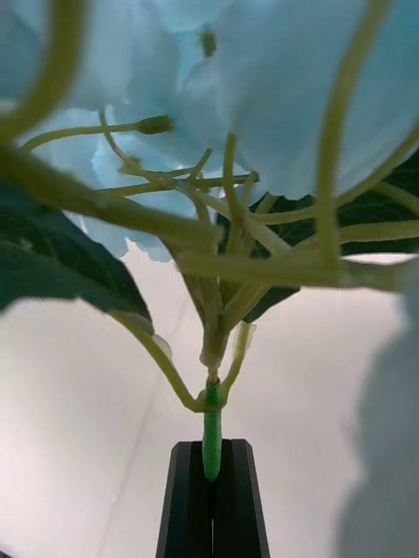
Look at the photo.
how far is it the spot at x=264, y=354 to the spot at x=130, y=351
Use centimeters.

10.7

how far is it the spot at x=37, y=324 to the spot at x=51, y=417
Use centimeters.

8.3

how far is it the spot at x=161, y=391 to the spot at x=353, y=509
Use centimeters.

14.6

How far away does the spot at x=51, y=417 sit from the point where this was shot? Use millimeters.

300

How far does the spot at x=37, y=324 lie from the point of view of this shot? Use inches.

12.2

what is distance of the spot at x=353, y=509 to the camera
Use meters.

0.208

